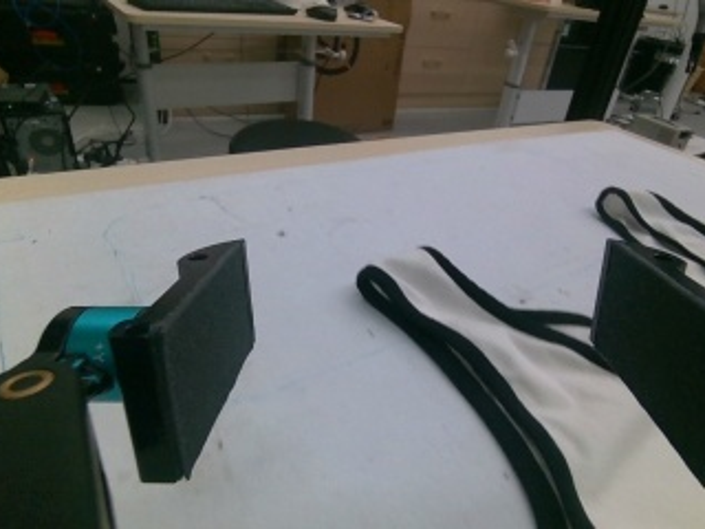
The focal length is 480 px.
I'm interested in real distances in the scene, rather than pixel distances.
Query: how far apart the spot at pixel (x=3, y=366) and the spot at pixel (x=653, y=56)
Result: About 403.8cm.
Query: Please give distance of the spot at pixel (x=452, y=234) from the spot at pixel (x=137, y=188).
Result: About 21.8cm.
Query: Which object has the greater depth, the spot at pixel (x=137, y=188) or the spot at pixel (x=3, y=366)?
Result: The spot at pixel (x=137, y=188).
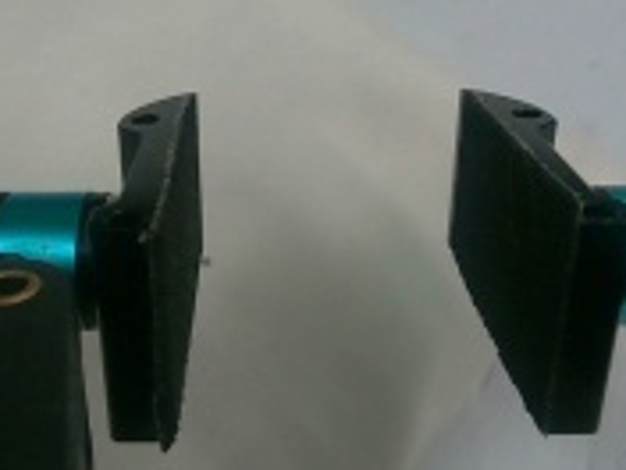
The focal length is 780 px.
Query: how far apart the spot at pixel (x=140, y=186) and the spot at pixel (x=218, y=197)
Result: About 7.9cm.
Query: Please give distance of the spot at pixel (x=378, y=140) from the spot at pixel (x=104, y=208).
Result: About 9.8cm.
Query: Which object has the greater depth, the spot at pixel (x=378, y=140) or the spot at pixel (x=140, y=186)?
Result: The spot at pixel (x=378, y=140).
